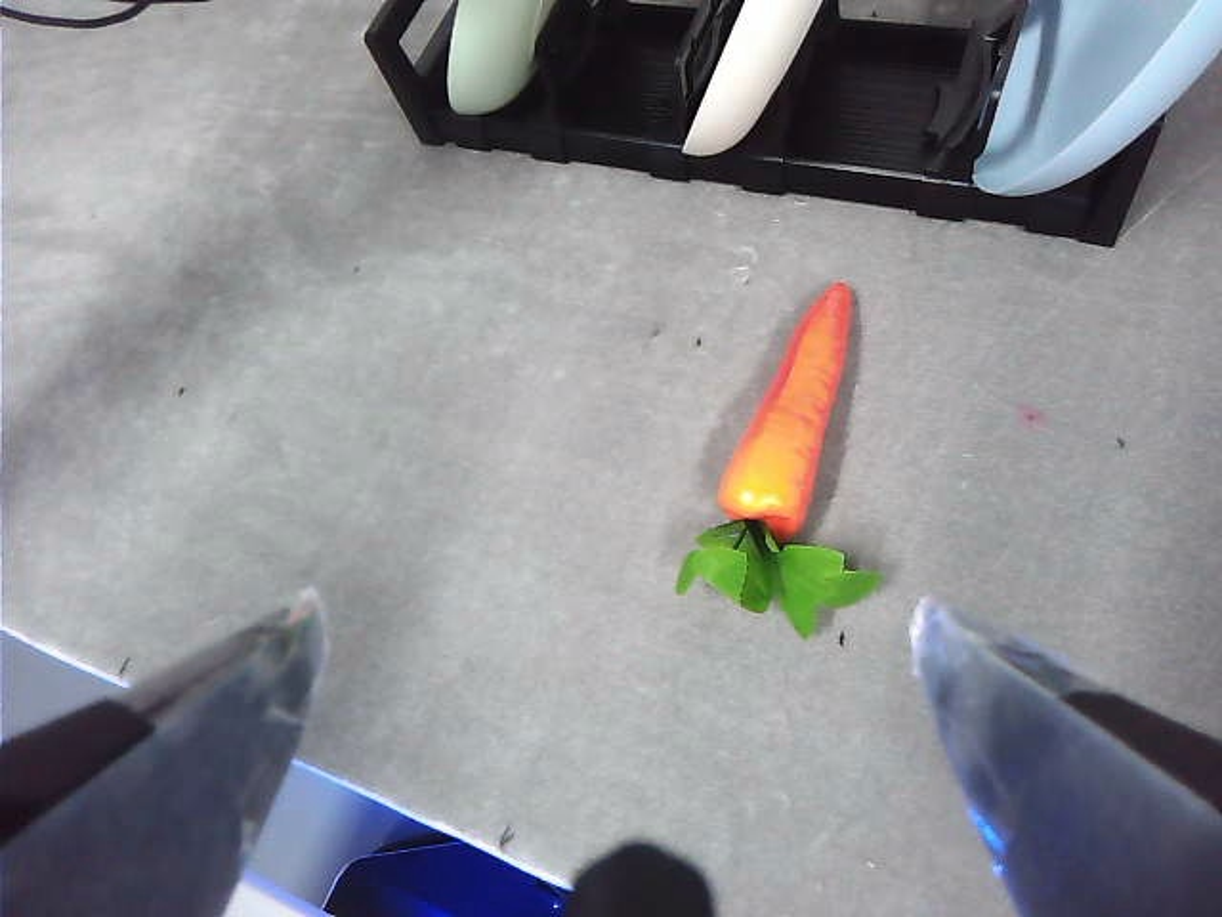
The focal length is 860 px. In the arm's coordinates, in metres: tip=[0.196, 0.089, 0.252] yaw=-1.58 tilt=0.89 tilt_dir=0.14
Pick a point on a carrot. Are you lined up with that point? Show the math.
Carrot: at (787, 423)
Spot straight below the gripper: (727, 810)
Offset right in the picture ~ 0.038 m
Offset up in the picture ~ 0.151 m
Picture right, in the arm's axes = (cos(yaw), sin(yaw)) = (cos(-1.58), sin(-1.58)) = (-0.009, -1.000)
Picture up, in the arm's axes = (-sin(yaw), cos(yaw)) = (1.000, -0.009)
Move = offset right * picture right + offset up * picture up = 0.038 * (-0.009, -1.000) + 0.151 * (1.000, -0.009) = (0.151, -0.039) m
New position = tip + move = (0.196, 0.089) + (0.151, -0.039) = (0.347, 0.050) m
Distance to move = sqrt(0.151**2 + (-0.039)**2) = 0.156 m
Lined up (within 0.02 m)? 0.156 >= 0.02, so no
